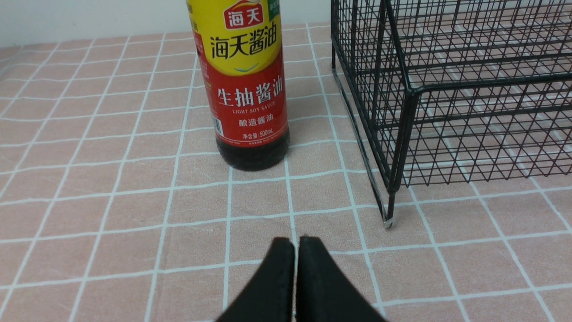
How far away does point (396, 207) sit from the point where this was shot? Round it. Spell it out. thirty-one centimetres
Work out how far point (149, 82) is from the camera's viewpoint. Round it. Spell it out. forty-seven centimetres
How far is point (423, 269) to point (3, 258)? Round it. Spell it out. twenty-nine centimetres
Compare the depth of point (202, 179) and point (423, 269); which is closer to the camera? point (423, 269)
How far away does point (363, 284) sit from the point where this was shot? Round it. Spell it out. twenty-six centimetres
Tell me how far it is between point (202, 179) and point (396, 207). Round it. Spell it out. sixteen centimetres
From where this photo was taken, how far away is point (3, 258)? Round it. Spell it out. twenty-nine centimetres
